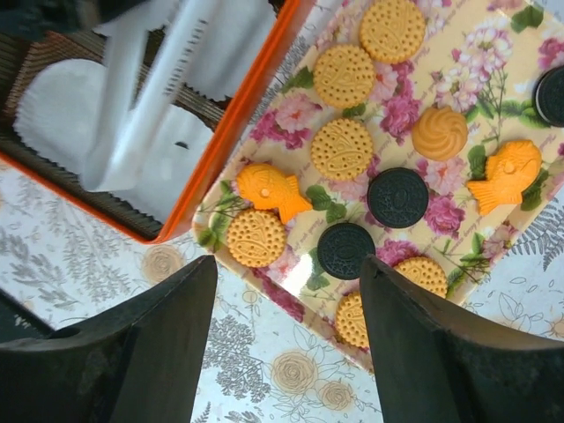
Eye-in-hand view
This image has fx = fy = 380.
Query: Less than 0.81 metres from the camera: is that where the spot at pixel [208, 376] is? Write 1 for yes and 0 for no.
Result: 1
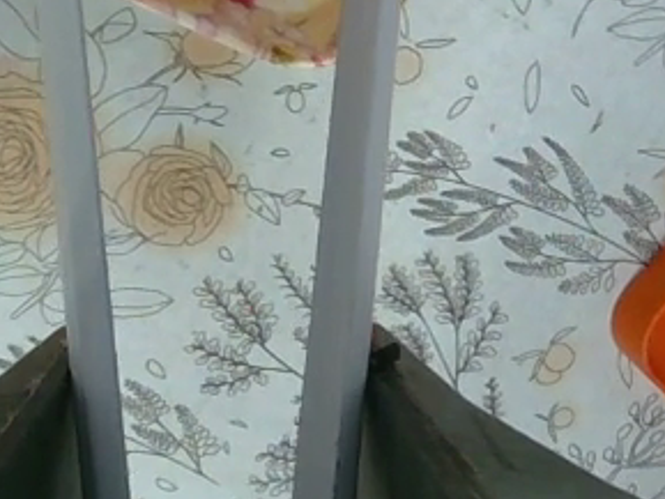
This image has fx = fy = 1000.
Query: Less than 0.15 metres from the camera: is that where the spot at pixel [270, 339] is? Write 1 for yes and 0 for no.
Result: 0
